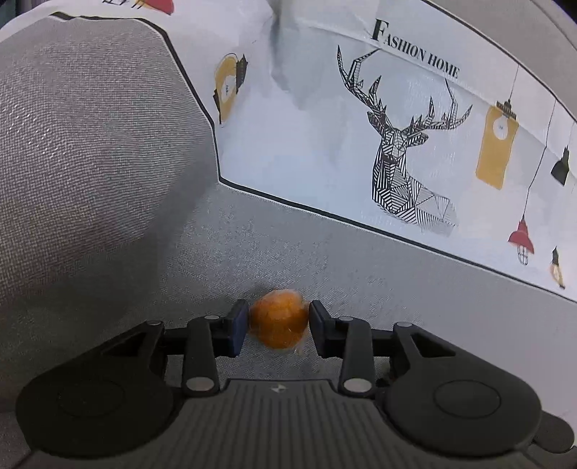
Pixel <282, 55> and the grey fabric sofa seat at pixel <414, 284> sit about 28.3 cm from each other.
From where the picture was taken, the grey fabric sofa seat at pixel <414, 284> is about 22.4 cm away.
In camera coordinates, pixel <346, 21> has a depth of 22.0 cm.
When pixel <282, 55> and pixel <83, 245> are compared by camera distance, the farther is pixel <282, 55>.
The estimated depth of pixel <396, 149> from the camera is 28.1 cm.
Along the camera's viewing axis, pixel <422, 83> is 25.3 cm out.
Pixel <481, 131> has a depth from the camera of 26.1 cm.
